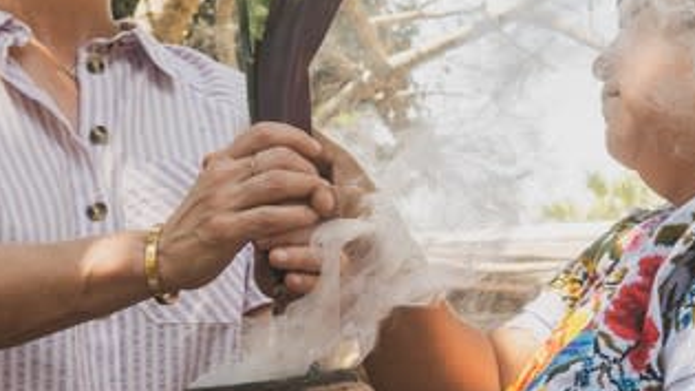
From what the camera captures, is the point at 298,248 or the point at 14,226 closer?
the point at 298,248

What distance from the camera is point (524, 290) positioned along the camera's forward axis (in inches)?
106

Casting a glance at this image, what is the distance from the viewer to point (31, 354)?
1.95m

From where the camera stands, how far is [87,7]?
220 cm

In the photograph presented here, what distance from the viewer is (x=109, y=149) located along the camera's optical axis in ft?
6.91

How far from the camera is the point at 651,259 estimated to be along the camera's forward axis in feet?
5.14

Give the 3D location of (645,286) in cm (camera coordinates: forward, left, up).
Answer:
(156, -29, -9)

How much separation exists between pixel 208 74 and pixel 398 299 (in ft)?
2.23

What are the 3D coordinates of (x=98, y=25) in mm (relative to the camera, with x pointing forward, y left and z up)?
(2225, 346, 236)

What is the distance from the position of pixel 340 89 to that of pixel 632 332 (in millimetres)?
964

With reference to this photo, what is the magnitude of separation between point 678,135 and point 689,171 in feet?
0.14

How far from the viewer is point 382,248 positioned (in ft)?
5.67

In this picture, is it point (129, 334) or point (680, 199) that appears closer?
point (680, 199)

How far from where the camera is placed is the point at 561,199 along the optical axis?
7.92 ft

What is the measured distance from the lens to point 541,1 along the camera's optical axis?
191cm

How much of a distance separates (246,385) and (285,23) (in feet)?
1.28

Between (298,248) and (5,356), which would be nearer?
(298,248)

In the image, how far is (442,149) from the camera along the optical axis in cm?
195

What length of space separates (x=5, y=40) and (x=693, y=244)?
3.38 ft

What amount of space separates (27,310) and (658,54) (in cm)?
71

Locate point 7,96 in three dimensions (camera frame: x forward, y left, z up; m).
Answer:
(2.05, 0.43, 0.13)
